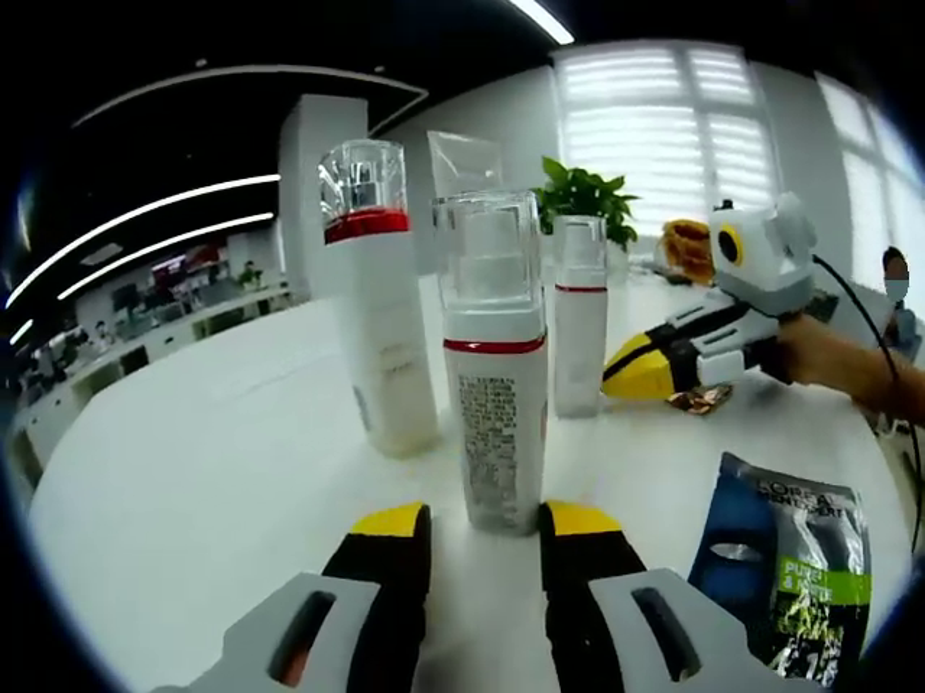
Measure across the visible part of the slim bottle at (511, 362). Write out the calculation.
Real size ≈ 2.7 cm
Opposite edges: (446, 366), (547, 360)
Size in pixels = sqrt((547 - 446)^2 + (366 - 360)^2) = 101 px
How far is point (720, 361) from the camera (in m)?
0.14
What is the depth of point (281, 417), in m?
0.21
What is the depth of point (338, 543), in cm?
10.7
